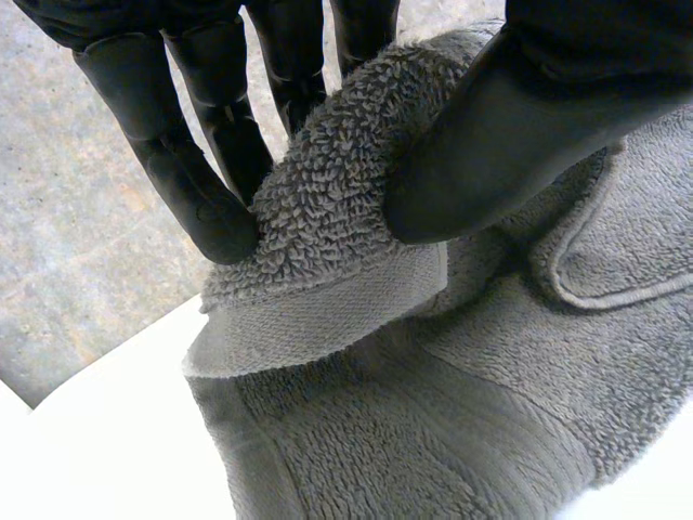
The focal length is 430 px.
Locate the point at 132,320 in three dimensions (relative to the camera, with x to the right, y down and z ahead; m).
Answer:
(-0.286, 0.075, 0.564)

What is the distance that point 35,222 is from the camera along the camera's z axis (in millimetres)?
505

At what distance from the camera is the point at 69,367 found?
1.796 feet

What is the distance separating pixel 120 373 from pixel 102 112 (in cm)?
31.0

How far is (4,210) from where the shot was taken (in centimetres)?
49.2

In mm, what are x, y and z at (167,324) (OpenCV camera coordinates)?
(-226, 76, 531)

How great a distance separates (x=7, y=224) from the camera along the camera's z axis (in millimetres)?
496

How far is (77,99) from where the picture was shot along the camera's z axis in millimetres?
496

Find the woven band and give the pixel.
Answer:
(324, 320)

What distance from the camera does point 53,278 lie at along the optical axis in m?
0.52

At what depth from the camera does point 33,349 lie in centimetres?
52.9

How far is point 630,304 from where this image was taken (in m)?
0.16

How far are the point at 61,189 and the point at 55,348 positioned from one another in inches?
7.96

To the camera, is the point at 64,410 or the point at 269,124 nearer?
the point at 64,410

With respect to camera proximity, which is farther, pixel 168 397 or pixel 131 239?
pixel 131 239

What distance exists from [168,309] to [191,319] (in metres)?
0.10

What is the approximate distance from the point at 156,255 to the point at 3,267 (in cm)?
16.8

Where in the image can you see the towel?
(433, 424)
